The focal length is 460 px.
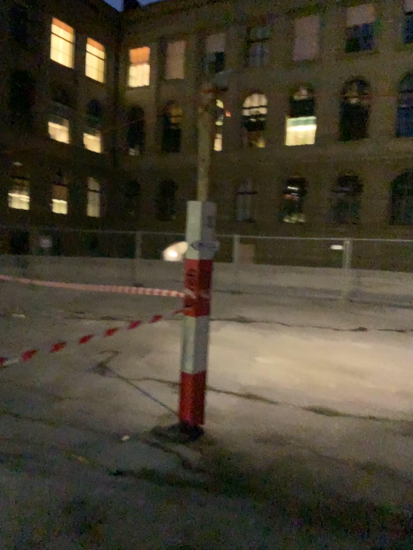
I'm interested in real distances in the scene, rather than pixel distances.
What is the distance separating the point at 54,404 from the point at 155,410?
1008mm

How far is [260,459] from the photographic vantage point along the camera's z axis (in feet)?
11.8

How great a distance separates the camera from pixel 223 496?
9.81 ft

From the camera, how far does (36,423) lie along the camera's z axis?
4.08 m

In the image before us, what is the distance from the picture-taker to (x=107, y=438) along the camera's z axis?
3766mm

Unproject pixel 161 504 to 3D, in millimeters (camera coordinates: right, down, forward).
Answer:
(-275, 1465, 2861)

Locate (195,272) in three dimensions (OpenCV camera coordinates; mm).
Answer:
(-86, 34, 4004)

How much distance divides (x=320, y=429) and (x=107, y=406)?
204cm

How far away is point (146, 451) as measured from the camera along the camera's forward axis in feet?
11.7

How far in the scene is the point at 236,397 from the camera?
15.8 feet

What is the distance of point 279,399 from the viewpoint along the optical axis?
4797 mm

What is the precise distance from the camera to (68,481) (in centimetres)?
309

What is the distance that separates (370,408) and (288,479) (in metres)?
1.72

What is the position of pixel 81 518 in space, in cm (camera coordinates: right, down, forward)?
(-72, 145, 269)

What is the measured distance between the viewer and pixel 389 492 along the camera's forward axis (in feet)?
10.3
